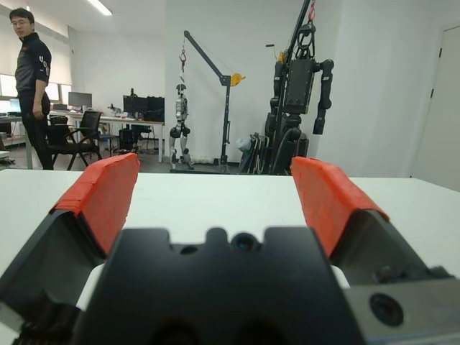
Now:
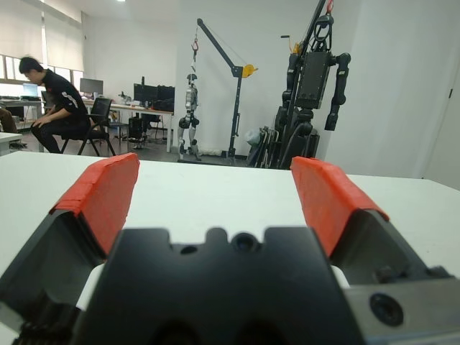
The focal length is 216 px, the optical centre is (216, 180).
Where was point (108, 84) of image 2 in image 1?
[96, 97]
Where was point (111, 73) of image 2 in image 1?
[99, 86]
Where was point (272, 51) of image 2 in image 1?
[258, 60]
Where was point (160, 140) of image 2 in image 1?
[152, 150]
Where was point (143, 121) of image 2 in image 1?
[134, 132]
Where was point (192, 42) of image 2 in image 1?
[180, 54]
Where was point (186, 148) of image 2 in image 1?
[178, 157]
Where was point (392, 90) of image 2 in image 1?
[375, 93]
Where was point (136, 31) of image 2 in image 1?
[123, 44]
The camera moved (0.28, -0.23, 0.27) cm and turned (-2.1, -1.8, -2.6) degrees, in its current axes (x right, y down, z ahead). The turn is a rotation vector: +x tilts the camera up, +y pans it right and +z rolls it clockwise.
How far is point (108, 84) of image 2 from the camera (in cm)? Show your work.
In image 1: (96, 97)
Lens distortion: small
With the camera's turn undone = (96, 97) rotated by (2.1, 1.8, 2.6) degrees = (107, 84)
Shift in x = 107 − 108 = -1 px, too small to triangulate
Depth ≈ 425.2 cm
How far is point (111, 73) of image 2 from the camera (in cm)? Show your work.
In image 1: (99, 86)
Lens distortion: small
With the camera's turn undone = (99, 86) rotated by (2.1, 1.8, 2.6) degrees = (110, 73)
Shift in x = 110 − 111 = -1 px, too small to triangulate
Depth ≈ 417.9 cm
